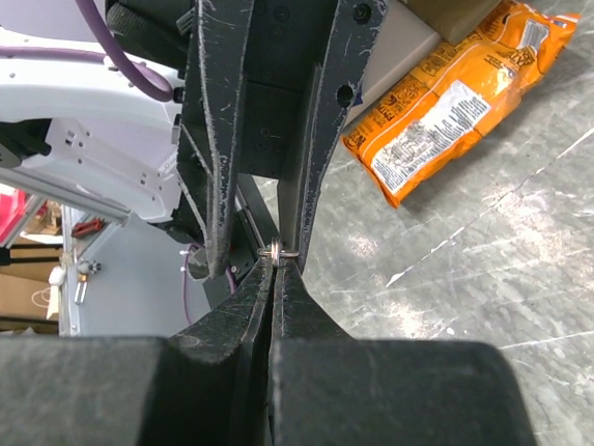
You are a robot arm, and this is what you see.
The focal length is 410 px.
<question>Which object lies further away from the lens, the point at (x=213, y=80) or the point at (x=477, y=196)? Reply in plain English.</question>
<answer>Comparing how far the point at (x=213, y=80) and the point at (x=477, y=196) are from the camera, the farther is the point at (x=477, y=196).</answer>
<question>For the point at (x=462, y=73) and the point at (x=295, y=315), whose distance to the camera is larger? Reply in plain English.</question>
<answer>In this photo, of the point at (x=462, y=73) and the point at (x=295, y=315), the more distant one is the point at (x=462, y=73).</answer>
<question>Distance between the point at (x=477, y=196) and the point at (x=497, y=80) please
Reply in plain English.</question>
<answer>From the point at (x=477, y=196) to the point at (x=497, y=80) it is 0.129 m.</answer>
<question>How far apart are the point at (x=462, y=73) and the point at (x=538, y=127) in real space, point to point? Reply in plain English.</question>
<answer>The distance of the point at (x=462, y=73) from the point at (x=538, y=127) is about 0.104 m.</answer>
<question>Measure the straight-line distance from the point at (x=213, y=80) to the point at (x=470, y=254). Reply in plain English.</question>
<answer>In the real scene, the point at (x=213, y=80) and the point at (x=470, y=254) are separated by 0.384 m, point to point.</answer>
